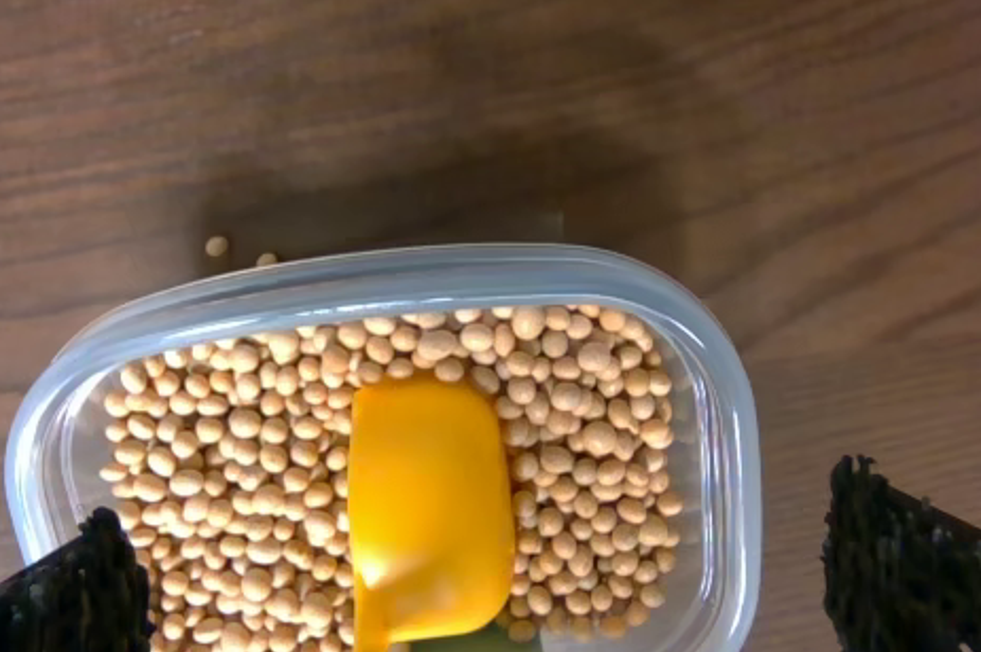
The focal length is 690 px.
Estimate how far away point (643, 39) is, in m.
0.20
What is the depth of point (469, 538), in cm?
15.8
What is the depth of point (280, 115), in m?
0.20
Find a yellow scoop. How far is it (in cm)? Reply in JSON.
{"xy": [433, 538], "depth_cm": 15.6}
